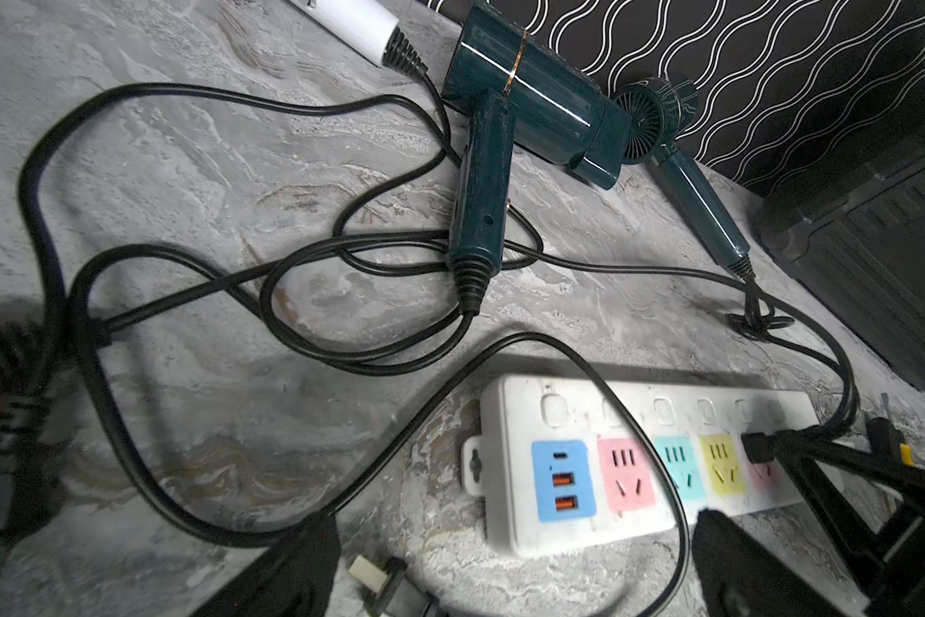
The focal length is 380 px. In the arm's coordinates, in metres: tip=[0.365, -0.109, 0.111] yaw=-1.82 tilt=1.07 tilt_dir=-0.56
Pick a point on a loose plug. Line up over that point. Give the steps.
Loose plug: at (394, 593)
Spot straight below the gripper: (410, 542)
Offset right in the picture: about -0.010 m
Offset up in the picture: about -0.016 m
Picture right, in the arm's axes = (cos(yaw), sin(yaw)) = (cos(-1.82), sin(-1.82)) = (-0.247, -0.969)
Picture up, in the arm's axes = (-sin(yaw), cos(yaw)) = (0.969, -0.247)
Move = offset right * picture right + offset up * picture up = -0.010 * (-0.247, -0.969) + (-0.016) * (0.969, -0.247) = (-0.013, 0.014) m
Target = tip + move = (0.365, -0.109) + (-0.013, 0.014) = (0.352, -0.095) m
Length of the move = sqrt((-0.013)^2 + 0.014^2) = 0.019 m
Lined up already (within 0.02 m)? 0.019 < 0.02, so yes
